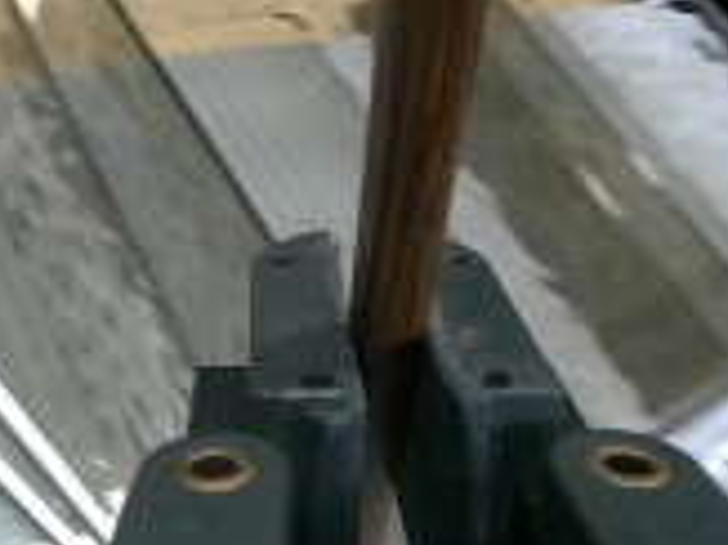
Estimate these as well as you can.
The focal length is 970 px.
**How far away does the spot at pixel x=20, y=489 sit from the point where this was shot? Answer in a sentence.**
The distance between the lens and the spot at pixel x=20, y=489 is 284mm.

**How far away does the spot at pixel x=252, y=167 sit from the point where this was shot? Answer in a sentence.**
The distance between the lens and the spot at pixel x=252, y=167 is 407mm.

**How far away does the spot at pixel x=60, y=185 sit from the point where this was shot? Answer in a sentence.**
The distance between the lens and the spot at pixel x=60, y=185 is 294mm.

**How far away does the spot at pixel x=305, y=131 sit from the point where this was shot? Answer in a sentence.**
The distance between the lens and the spot at pixel x=305, y=131 is 433mm.

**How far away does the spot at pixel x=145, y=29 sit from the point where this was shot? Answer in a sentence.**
The distance between the lens and the spot at pixel x=145, y=29 is 413mm.

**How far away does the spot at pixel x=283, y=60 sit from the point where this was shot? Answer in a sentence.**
The distance between the lens and the spot at pixel x=283, y=60 is 455mm.

